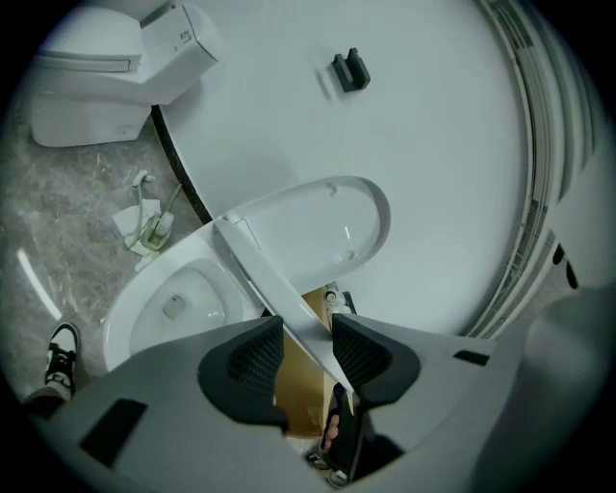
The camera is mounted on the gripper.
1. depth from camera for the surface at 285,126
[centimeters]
54.0
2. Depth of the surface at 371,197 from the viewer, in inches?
18.7
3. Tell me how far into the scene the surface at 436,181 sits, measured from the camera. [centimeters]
59.0
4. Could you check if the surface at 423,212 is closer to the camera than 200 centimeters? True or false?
True
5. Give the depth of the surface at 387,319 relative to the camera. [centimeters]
119.9
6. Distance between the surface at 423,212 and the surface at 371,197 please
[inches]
19.0
